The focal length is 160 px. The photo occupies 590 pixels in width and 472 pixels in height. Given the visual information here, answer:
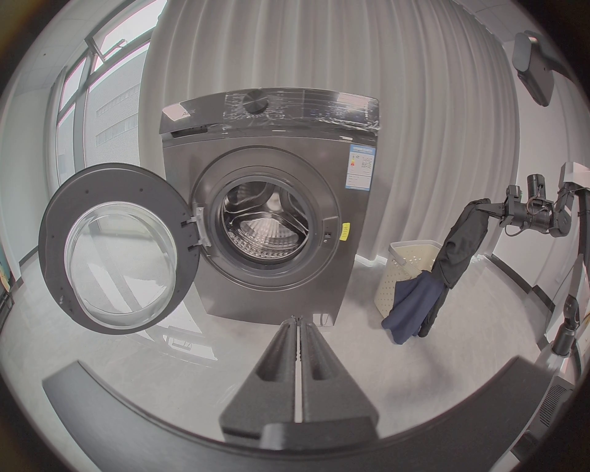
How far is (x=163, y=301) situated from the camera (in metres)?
0.324

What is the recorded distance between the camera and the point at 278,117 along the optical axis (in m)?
0.301

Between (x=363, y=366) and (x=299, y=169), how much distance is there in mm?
711

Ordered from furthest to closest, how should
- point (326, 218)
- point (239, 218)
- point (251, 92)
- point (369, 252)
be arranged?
1. point (369, 252)
2. point (239, 218)
3. point (326, 218)
4. point (251, 92)

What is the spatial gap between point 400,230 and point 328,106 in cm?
98.6

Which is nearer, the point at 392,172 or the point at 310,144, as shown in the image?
the point at 310,144

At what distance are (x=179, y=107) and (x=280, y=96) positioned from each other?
267mm

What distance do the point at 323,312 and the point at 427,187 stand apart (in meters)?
1.057

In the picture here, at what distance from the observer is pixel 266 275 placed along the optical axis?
0.516 metres

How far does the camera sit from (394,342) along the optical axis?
54.3 cm

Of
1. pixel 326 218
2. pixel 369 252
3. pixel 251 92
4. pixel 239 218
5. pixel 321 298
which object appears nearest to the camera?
pixel 251 92

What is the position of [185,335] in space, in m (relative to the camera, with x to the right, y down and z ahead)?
(-0.467, 0.429, 0.530)

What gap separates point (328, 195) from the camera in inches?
15.53

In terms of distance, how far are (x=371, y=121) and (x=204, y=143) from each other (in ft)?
1.324

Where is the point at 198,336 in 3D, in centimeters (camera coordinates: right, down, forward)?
(-40.6, 42.7, 54.1)

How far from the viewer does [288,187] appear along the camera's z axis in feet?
1.261

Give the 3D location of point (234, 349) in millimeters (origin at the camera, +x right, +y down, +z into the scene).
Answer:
(-234, 447, 519)

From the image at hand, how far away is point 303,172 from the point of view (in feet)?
1.224

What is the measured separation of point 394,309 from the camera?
527mm

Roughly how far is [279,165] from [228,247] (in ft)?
1.028

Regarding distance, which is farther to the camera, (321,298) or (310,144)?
(321,298)

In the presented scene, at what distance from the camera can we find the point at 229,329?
600 mm
